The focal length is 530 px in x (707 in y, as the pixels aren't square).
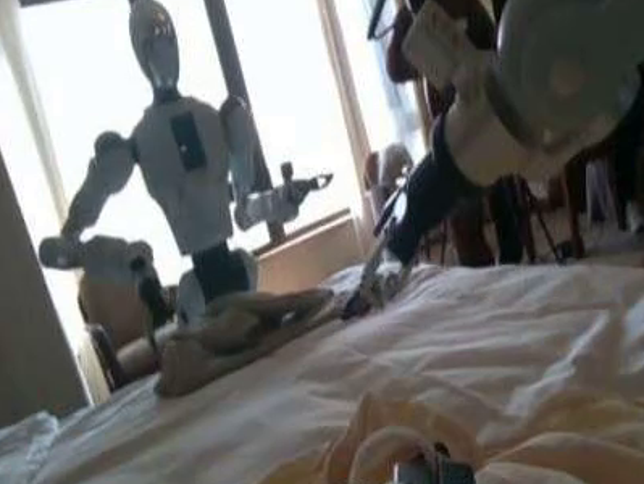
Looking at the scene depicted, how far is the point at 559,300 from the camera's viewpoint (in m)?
0.833

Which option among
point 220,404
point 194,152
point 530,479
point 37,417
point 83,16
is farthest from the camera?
point 83,16

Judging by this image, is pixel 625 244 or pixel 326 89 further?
pixel 326 89

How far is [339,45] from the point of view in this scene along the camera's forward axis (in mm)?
4963

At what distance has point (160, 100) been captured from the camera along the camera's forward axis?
6.394 feet

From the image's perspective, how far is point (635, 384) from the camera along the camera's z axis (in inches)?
21.40

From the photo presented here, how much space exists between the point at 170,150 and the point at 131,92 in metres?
2.823

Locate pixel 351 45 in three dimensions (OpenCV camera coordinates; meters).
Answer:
(0.289, -1.350, 4.994)

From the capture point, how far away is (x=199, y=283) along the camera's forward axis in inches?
73.72

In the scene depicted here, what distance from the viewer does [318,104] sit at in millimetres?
5053

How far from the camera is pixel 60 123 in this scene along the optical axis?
4.217 meters

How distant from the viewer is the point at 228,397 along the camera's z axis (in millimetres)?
1102

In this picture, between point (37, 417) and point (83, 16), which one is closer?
point (37, 417)

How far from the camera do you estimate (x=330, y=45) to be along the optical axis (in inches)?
194.28

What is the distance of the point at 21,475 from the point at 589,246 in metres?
3.262

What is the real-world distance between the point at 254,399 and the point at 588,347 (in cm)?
63.0

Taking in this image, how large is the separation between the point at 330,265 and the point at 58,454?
363.4 centimetres

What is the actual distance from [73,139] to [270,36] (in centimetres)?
174.8

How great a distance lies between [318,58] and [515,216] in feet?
8.711

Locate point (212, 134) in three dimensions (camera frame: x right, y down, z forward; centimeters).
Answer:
(-37.1, -27.6, 194.3)

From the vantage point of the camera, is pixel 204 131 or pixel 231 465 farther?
pixel 204 131

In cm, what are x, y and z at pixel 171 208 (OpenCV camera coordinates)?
(-49.1, -7.8, 187.2)

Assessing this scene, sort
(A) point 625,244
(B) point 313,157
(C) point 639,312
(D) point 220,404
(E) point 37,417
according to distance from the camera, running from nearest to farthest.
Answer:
(C) point 639,312 < (D) point 220,404 < (E) point 37,417 < (A) point 625,244 < (B) point 313,157
